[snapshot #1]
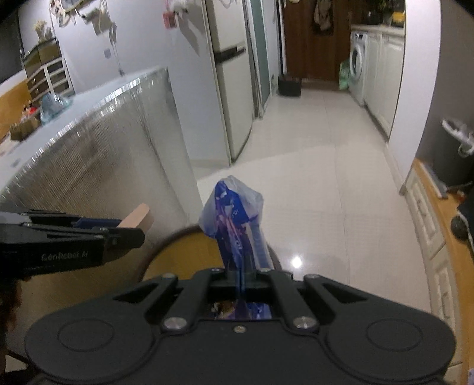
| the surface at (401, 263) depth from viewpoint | 0.77m |
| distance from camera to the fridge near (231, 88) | 1.12m |
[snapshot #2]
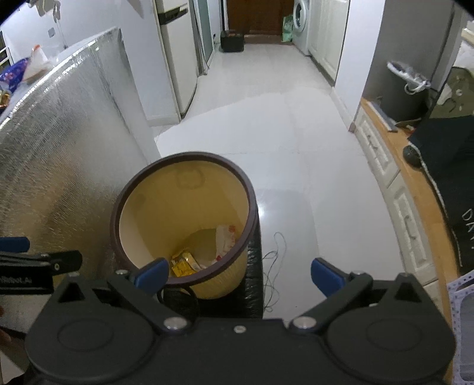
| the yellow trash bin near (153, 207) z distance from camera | 0.44m |
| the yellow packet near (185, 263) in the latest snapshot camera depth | 0.52m |
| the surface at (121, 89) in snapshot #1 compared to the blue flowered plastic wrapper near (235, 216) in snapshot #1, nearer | The blue flowered plastic wrapper near (235, 216) in snapshot #1 |
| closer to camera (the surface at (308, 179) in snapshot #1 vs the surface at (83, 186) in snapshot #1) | The surface at (83, 186) in snapshot #1 |
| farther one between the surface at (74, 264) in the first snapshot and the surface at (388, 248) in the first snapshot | The surface at (388, 248) in the first snapshot |
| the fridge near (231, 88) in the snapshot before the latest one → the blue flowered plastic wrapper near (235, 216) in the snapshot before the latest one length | 1.20m |
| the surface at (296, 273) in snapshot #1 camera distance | 0.84m |
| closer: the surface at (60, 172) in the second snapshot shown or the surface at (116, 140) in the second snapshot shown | The surface at (60, 172) in the second snapshot shown |
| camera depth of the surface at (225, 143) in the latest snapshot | 1.15m |
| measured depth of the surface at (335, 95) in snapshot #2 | 1.34m |
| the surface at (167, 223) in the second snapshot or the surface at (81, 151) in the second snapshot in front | The surface at (81, 151) in the second snapshot |
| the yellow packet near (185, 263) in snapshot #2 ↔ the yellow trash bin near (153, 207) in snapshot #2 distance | 0.17m |
